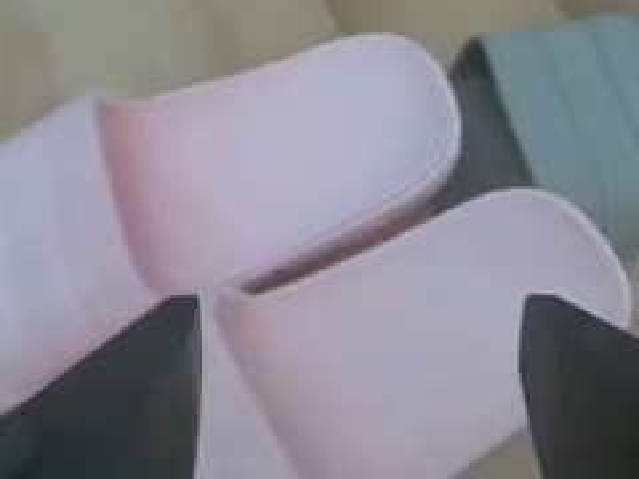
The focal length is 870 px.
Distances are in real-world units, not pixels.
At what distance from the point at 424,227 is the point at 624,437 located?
241mm

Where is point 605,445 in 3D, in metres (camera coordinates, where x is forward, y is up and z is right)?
(0.087, -0.020, 0.028)

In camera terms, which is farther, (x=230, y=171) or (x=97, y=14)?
(x=97, y=14)

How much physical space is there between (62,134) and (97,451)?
0.27m

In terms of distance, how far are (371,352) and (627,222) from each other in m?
0.12

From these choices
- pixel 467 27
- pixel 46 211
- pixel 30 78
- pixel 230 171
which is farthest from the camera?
pixel 467 27

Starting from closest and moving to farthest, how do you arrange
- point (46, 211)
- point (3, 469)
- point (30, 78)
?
1. point (3, 469)
2. point (46, 211)
3. point (30, 78)

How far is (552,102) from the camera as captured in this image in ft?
1.15

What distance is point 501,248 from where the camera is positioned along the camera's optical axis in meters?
0.32

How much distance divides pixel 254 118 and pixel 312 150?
0.03m

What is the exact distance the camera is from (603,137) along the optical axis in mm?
348

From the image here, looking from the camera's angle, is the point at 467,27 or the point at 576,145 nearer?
the point at 576,145

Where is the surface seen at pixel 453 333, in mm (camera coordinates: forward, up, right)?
(311, -33, 48)

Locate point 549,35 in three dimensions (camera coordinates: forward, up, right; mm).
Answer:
(364, 87, 98)

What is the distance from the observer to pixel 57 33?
1.316ft

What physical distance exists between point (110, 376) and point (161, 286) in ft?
0.79

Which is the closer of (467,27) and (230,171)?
(230,171)

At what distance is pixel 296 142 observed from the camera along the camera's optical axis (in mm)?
340

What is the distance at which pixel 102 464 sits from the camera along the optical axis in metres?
0.07

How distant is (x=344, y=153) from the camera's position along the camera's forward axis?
0.34 metres

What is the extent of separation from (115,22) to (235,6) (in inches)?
2.27

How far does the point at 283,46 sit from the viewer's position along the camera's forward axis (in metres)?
0.39

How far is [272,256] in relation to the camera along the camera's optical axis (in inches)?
12.88
